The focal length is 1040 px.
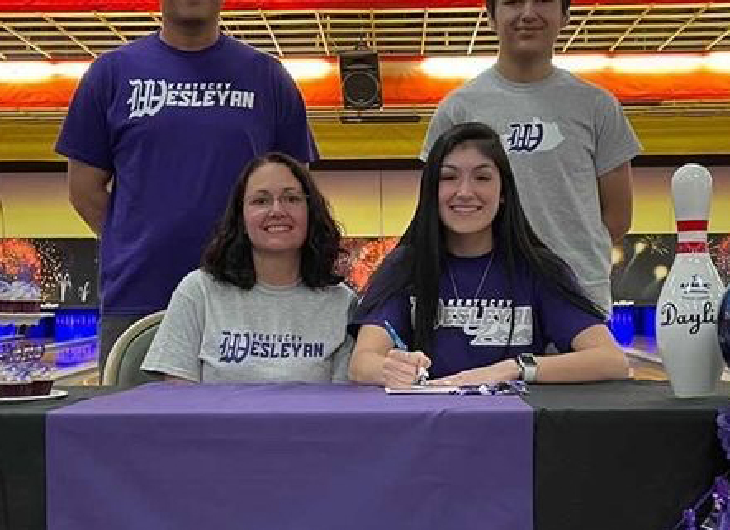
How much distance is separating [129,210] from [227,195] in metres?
0.22

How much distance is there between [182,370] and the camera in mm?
1944

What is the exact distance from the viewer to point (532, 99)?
96.4 inches

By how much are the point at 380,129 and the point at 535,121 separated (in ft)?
26.6

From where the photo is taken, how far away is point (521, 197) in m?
2.40

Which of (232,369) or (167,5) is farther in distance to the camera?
(167,5)

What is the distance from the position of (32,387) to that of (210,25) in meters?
1.19

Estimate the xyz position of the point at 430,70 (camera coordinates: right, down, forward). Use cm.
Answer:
(57, -169, 899)

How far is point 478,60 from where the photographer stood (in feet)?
29.0

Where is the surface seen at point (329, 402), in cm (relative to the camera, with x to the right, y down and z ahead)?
(-5, 19, 140)

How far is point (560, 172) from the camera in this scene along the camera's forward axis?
2.40 meters

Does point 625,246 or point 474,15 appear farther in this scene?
point 625,246

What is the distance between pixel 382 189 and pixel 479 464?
33.3ft

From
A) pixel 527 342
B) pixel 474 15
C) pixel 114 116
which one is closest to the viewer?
pixel 527 342

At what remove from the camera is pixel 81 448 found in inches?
52.0

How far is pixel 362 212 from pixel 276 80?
8.89m

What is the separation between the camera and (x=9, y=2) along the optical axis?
5.82 m

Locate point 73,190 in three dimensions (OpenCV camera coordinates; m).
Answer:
(-0.70, -0.18, 2.50)

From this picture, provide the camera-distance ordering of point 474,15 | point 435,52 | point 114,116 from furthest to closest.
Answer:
point 435,52 > point 474,15 > point 114,116

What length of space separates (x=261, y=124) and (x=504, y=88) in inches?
23.1

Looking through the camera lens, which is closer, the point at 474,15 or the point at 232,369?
the point at 232,369

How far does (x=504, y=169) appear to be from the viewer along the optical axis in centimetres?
196

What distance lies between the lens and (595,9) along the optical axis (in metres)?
7.17
